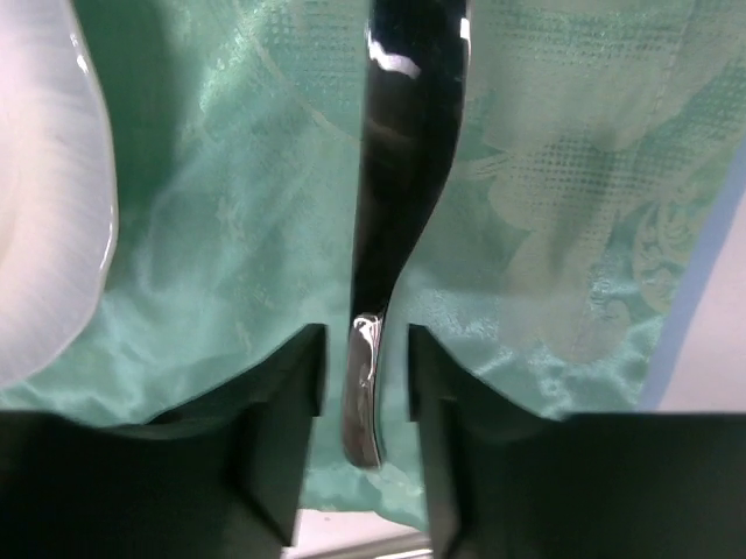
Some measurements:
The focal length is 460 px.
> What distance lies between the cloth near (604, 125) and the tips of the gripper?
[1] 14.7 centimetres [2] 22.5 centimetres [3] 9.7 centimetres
[3] 9.7 centimetres
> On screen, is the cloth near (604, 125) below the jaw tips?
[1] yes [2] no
[2] no
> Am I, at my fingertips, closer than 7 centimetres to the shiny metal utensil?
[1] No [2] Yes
[1] No
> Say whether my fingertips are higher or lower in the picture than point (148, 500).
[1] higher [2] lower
[1] higher
